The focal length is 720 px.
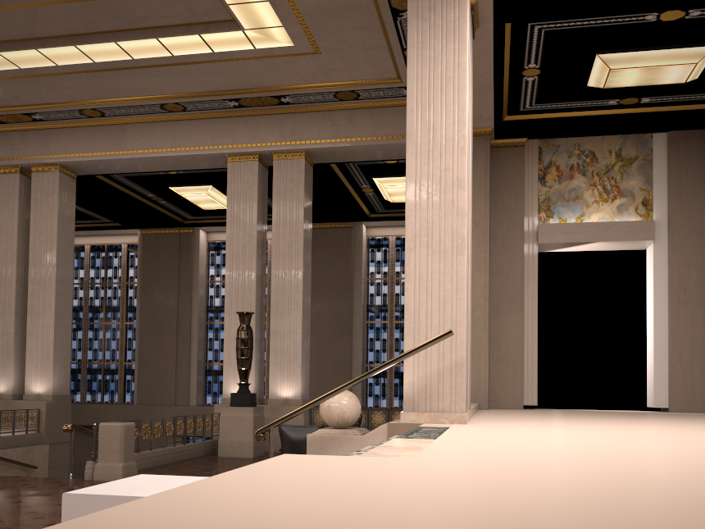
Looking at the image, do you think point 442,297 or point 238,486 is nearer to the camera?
point 238,486

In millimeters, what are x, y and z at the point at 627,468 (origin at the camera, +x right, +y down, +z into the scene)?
(1415, 1045, 3622)

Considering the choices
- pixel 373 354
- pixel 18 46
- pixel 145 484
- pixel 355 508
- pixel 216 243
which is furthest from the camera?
pixel 216 243

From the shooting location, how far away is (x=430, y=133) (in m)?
8.54

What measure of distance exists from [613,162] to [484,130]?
103 inches

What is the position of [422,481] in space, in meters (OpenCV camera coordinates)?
(0.30, 0.93, 3.02)

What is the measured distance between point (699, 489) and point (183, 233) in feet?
71.0

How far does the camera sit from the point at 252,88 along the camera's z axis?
15021 mm

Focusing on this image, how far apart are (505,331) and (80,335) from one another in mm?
15725

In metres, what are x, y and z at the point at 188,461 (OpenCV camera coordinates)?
(-2.93, 3.49, 12.52)

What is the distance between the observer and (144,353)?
902 inches

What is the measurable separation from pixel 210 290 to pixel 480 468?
2068cm

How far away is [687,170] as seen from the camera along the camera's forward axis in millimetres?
14152

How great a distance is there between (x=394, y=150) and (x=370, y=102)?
1097mm

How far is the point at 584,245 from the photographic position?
14536mm

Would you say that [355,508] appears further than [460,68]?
No

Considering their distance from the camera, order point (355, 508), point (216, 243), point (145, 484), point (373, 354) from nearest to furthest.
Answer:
point (355, 508) → point (145, 484) → point (373, 354) → point (216, 243)

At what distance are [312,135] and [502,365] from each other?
6.17 metres

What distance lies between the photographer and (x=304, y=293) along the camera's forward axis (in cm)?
1541

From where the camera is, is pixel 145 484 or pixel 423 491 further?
pixel 145 484

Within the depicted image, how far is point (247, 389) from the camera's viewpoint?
13.8m

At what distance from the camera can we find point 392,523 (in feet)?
6.73

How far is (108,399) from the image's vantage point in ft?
77.4
